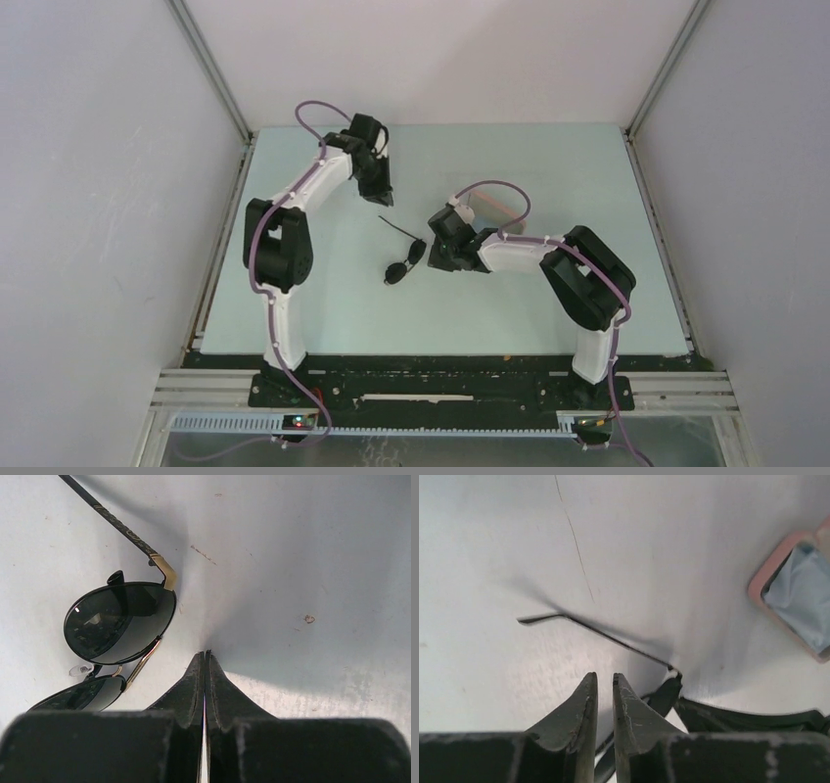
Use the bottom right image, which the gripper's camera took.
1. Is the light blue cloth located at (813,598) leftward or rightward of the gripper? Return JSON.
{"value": "right"}
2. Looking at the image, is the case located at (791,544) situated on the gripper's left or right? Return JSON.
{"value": "right"}
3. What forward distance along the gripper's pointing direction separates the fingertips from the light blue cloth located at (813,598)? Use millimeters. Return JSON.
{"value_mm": 133}
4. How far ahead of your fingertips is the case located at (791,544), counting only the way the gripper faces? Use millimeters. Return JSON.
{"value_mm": 137}
